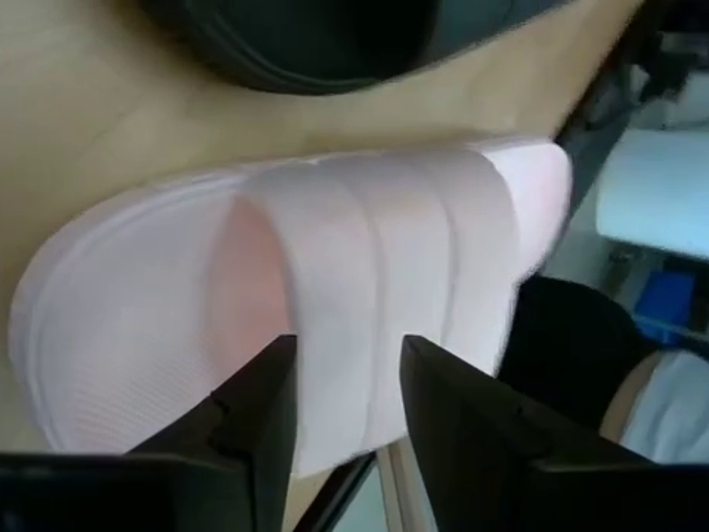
Question: What forward distance along the tool axis separates the fingertips from the black slide @ <294, 46>? Measure in centimetres. Tell me briefly.
Answer: That'd be 3.2 centimetres.

Question: How far to the side of the end effector does the pink slide @ <353, 250> lie? Measure in centimetres. Tell me briefly.
Answer: Approximately 0.6 centimetres to the right.

Question: Depth to the pink slide @ <353, 250>, please. Measure in centimetres. Tell me briefly.
Answer: The depth is 12.4 centimetres.

Question: How much lateral travel brings the tool tip in line with the black slide @ <294, 46>? Measure in centimetres. Tell me briefly.
Answer: Roughly 0.9 centimetres to the left for the black slide @ <294, 46>.

Question: Gripper vs the pink slide @ <353, 250> in the camera picture: move up or move down to point straight at it? Tell me briefly.
Answer: Up.

